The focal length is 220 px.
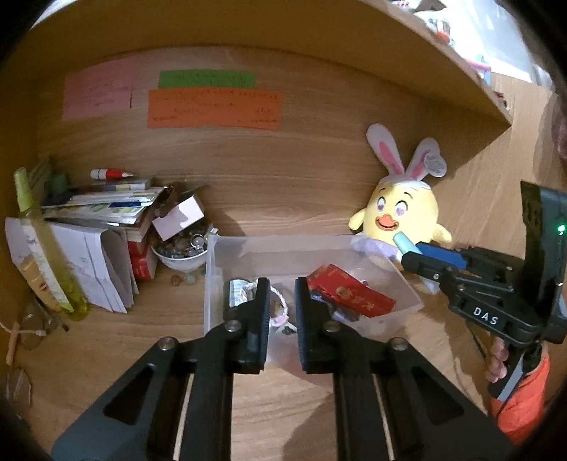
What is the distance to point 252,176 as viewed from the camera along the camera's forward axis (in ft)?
1.167

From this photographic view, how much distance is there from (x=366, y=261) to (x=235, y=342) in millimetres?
326

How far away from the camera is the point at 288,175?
1.224ft

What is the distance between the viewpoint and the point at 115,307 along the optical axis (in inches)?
8.59

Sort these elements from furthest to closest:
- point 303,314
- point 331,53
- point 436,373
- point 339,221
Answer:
point 339,221 → point 331,53 → point 303,314 → point 436,373

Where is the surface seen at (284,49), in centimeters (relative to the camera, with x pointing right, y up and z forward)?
(0.1, 26.8, 24.2)

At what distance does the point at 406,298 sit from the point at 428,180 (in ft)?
0.879

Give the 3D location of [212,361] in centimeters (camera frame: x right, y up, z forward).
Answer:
(-2.3, -4.3, 5.9)

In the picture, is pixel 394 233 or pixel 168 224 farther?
pixel 394 233

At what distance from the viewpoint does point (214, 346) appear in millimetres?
66

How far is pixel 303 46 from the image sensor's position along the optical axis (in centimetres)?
22.6

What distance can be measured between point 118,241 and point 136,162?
0.143 m

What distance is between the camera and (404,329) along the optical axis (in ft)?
0.903

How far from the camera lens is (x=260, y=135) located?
12.70 inches

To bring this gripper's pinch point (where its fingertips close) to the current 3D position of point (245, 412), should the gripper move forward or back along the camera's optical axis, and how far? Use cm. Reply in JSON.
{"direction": "forward", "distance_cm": 3.3}

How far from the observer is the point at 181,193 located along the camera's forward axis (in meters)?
0.285

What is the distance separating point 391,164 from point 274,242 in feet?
0.893

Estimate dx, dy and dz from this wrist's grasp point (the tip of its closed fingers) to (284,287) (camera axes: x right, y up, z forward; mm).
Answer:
(2, -55, 201)

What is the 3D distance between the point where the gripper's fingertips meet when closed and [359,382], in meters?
0.085

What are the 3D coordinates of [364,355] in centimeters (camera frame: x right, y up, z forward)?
(2.7, -4.3, 6.1)

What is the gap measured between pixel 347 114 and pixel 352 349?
1.239 feet

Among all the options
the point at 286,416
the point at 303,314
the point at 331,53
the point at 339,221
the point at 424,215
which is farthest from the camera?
the point at 339,221

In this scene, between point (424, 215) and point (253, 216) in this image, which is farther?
point (253, 216)

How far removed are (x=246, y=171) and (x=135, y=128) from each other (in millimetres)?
201

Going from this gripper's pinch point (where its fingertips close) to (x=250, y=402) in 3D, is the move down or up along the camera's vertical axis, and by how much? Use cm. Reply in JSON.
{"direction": "down", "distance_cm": 14.8}

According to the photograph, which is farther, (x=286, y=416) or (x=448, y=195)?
(x=448, y=195)

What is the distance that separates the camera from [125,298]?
22.9 cm
